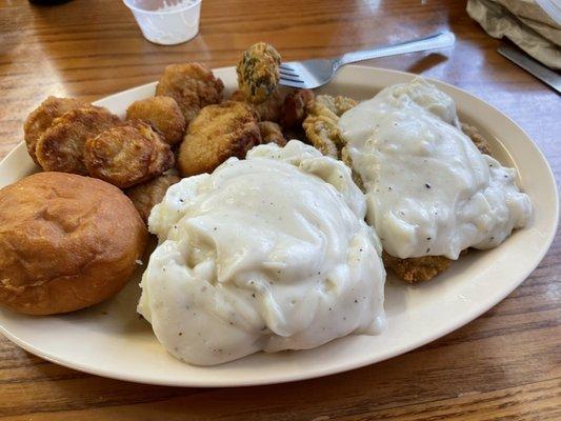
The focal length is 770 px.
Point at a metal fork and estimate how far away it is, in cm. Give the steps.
Position in the image: (329, 66)
Edge pixels: (281, 79), (454, 37)
Span in the image = √((454 − 281)² + (79 − 37)²) = 178 px
Real span ≈ 13.8 cm
Depth = focal length × real span ÷ span in the image = 770 × 13.8 ÷ 178 = 59.7 cm
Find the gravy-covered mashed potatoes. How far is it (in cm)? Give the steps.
Position in the image: (262, 258)
Edge pixels: (140, 300), (365, 224)
Span in the image = √((365 − 140)² + (300 − 224)²) = 237 px
Real span ≈ 13.2 cm
Depth = focal length × real span ÷ span in the image = 770 × 13.2 ÷ 237 = 42.9 cm
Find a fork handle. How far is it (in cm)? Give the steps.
Position in the image: (400, 47)
Edge pixels: (336, 61), (455, 37)
Span in the image = √((455 − 336)² + (61 − 37)²) = 121 px
Real span ≈ 10.3 cm
Depth = focal length × real span ÷ span in the image = 770 × 10.3 ÷ 121 = 65.5 cm
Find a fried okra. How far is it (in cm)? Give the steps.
Position in the image: (259, 72)
Edge pixels: (254, 103), (263, 42)
Span in the image = √((263 − 254)² + (103 − 42)²) = 62 px
Real span ≈ 4.4 cm
Depth = focal length × real span ÷ span in the image = 770 × 4.4 ÷ 62 = 54.6 cm
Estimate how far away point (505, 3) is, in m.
0.71
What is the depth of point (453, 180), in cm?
48.0
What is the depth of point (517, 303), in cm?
48.9
